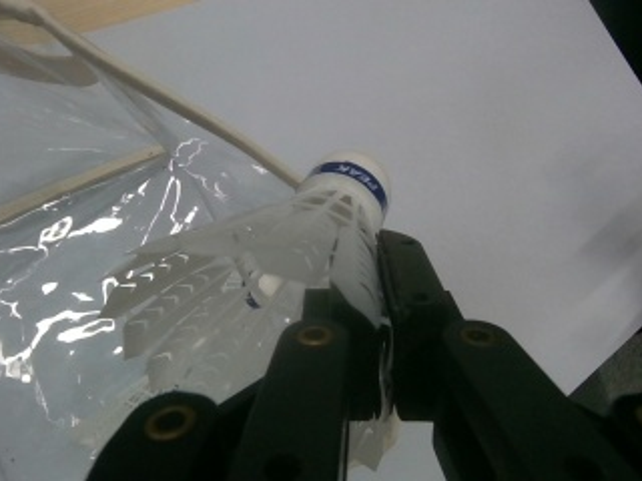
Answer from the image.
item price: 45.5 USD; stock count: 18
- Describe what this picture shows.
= A dark gripper holds a white shuttlecock with a blue band over a pale surface, next to clear plastic with a cream-coloured edge.
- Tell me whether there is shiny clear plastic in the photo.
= Yes, there is shiny clear plastic on the left side.
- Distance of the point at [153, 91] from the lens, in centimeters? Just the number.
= 16.0
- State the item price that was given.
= The item price is 45.5 USD.
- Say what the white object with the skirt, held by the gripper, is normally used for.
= playing badminton
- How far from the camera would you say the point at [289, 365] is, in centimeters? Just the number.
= 6.5
